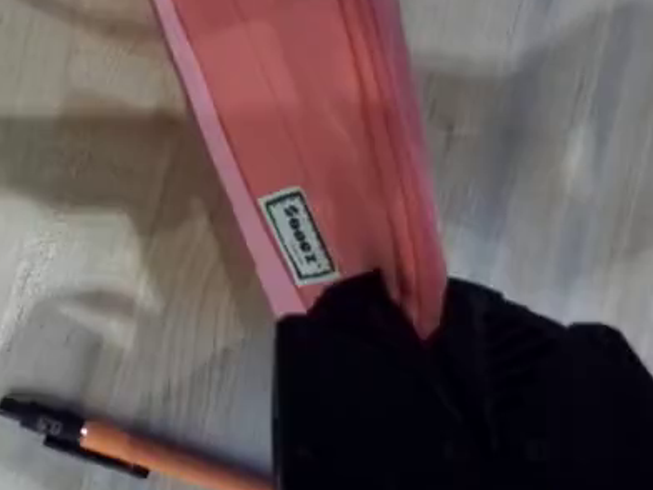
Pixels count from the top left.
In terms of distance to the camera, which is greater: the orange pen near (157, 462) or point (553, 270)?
Point (553, 270)
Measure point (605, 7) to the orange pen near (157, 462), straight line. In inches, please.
11.9 in
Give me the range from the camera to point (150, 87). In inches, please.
9.5 in
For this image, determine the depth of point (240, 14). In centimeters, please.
19.9 cm
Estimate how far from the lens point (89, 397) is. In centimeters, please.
23.6 cm
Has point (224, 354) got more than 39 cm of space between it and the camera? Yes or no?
No
